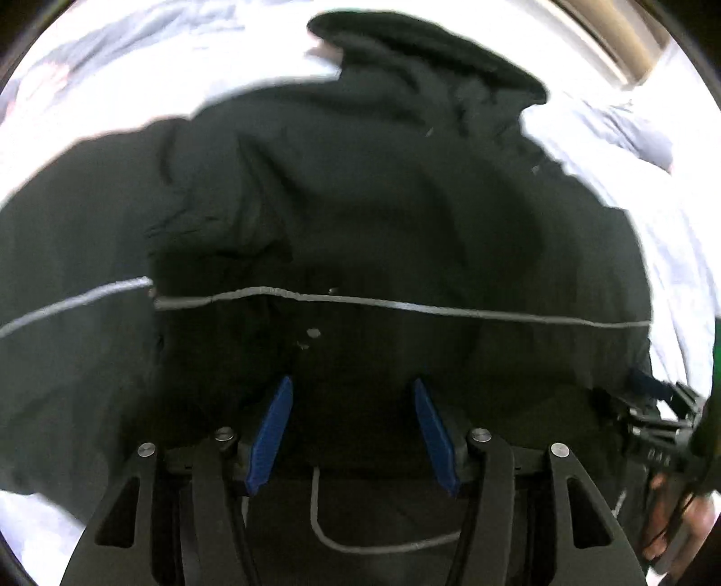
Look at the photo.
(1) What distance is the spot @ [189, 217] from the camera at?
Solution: ~12.1 centimetres
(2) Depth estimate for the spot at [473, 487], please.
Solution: ~6.3 centimetres
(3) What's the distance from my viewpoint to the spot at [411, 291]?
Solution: ~13.6 centimetres
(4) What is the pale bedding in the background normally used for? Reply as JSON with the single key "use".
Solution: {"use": "covering a bed"}
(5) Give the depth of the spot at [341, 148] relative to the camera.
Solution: ~14.7 centimetres
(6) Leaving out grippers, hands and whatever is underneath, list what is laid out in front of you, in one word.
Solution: Garment
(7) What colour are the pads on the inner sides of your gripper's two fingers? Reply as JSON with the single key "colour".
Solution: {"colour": "blue"}
